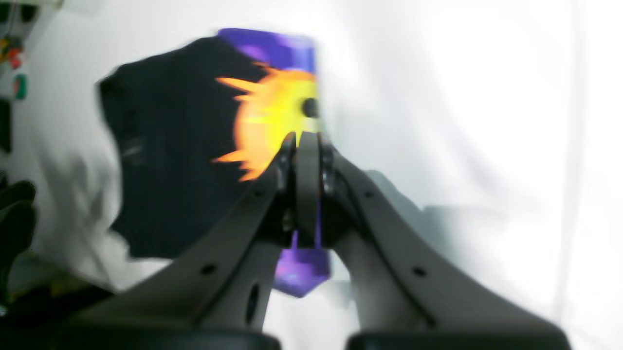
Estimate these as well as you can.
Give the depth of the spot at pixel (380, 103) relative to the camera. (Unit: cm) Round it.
Depth: 18cm.
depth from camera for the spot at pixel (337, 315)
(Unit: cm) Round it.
Roughly 21cm.
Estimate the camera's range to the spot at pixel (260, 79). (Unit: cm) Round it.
21cm or so.
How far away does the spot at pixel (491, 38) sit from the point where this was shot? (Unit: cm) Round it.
Somewhere near 15cm.
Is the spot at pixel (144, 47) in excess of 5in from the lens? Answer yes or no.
Yes.
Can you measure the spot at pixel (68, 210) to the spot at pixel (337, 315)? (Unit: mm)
About 569mm apart.
